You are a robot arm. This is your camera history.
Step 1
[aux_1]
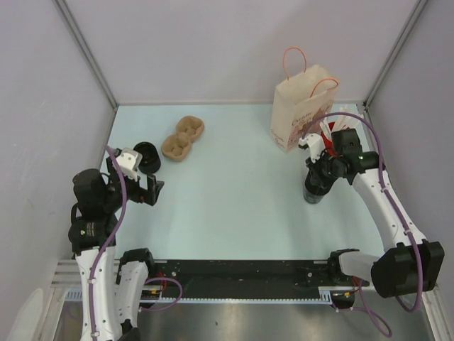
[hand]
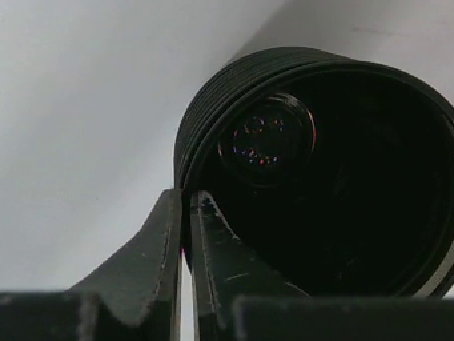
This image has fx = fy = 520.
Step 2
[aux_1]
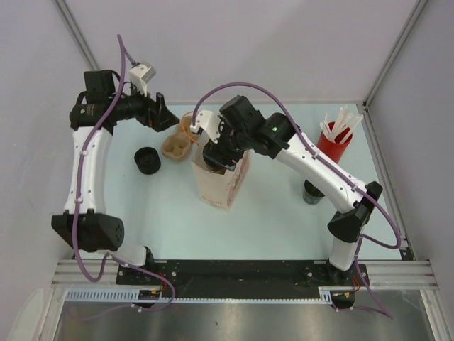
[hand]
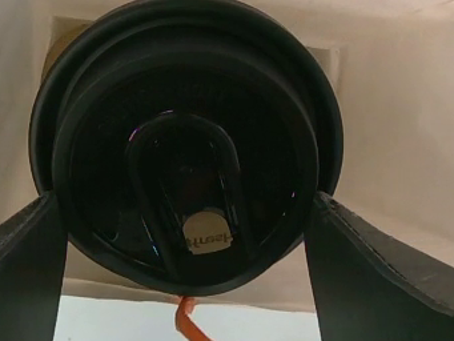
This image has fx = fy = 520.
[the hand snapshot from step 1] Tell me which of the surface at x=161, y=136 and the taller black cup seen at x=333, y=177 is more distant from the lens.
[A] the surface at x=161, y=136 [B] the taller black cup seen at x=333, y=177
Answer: A
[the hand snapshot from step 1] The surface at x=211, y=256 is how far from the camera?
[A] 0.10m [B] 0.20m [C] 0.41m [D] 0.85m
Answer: A
